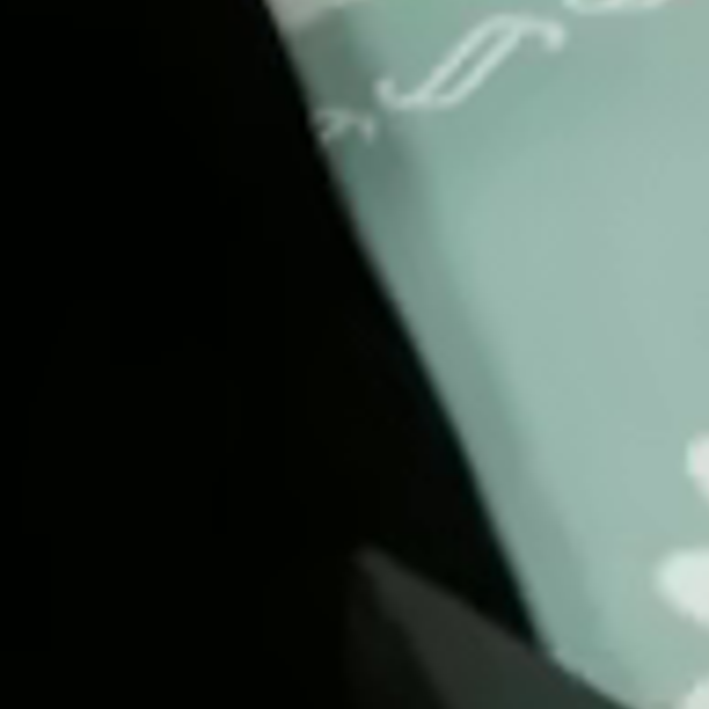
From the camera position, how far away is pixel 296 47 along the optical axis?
289mm

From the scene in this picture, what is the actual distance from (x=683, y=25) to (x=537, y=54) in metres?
0.023

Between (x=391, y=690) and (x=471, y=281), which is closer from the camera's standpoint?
(x=391, y=690)

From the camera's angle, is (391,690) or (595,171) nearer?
(391,690)

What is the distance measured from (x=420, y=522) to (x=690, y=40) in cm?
9.1

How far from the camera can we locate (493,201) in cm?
28.1

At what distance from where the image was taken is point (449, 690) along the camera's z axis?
0.518ft

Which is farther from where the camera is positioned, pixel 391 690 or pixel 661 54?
pixel 661 54

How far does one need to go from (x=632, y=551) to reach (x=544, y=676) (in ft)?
0.400

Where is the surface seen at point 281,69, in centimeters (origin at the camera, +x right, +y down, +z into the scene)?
(-1.2, -4.9, 28.5)

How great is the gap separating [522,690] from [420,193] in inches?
5.56

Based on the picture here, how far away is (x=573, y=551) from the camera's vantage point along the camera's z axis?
28.6 centimetres

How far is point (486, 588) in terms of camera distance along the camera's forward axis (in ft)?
0.955

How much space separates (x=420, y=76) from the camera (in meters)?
0.282

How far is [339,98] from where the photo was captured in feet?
0.945

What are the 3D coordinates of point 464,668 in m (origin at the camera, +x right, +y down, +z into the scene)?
(0.010, 0.029, 0.161)

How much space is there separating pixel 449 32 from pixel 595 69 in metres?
0.025

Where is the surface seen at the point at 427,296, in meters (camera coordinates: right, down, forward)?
(0.012, -0.010, 0.288)

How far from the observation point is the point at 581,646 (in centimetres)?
28.8

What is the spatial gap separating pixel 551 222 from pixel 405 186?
26 millimetres

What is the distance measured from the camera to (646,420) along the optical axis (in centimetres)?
27.6
